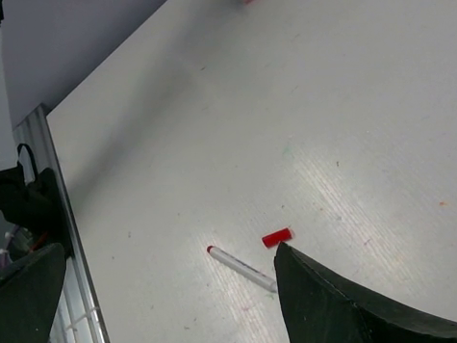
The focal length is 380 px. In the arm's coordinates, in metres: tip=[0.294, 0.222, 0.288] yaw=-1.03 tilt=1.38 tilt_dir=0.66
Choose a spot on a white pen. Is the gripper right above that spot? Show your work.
White pen: at (241, 266)
Spot straight below the gripper: (327, 338)
Error right in the image ≈ -0.080 m
Error up in the image ≈ 0.082 m
Image right, in the arm's axes = (cos(yaw), sin(yaw)) = (cos(-1.03), sin(-1.03)) = (0.515, -0.857)
Image up, in the arm's axes = (-sin(yaw), cos(yaw)) = (0.857, 0.515)
Move = error right · image right + error up · image up = -0.080 · (0.515, -0.857) + 0.082 · (0.857, 0.515) = (0.029, 0.111) m
Goal = tip + move = (0.294, 0.222) + (0.029, 0.111) = (0.323, 0.333) m
Length of the move = √(0.029² + 0.111²) = 0.115 m
Lined up (within 0.02 m)? 0.115 ≥ 0.02, so no
